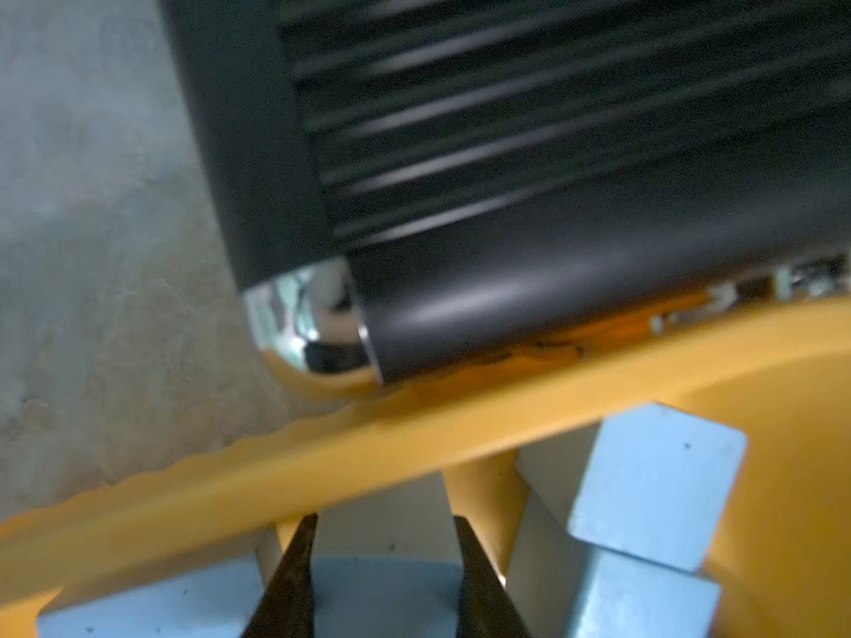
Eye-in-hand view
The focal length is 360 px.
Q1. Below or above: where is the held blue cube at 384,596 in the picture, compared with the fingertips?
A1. Below.

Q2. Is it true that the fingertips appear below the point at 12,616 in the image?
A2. No.

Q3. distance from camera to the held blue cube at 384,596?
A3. 60 mm.

